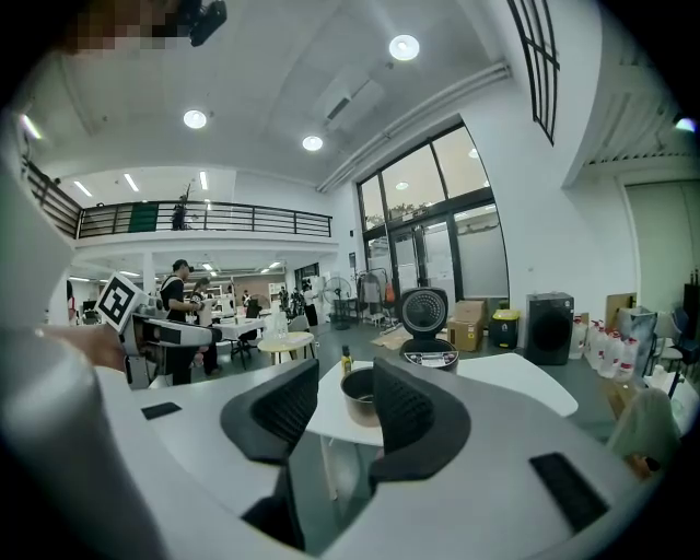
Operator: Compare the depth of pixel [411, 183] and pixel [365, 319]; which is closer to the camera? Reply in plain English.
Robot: I'd say pixel [411, 183].
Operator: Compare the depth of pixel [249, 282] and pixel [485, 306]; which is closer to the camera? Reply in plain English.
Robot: I'd say pixel [485, 306].
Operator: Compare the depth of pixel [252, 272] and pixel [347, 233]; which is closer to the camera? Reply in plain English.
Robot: I'd say pixel [347, 233].
